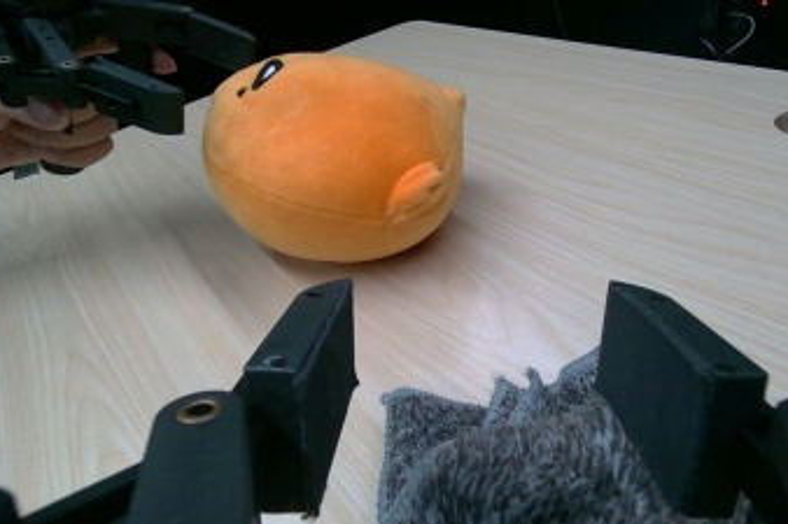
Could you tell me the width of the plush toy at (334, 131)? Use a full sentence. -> The estimated width of the plush toy at (334, 131) is 13.1 cm.
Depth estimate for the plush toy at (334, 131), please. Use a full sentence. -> Looking through the camera, the plush toy at (334, 131) is about 23.7 cm away.
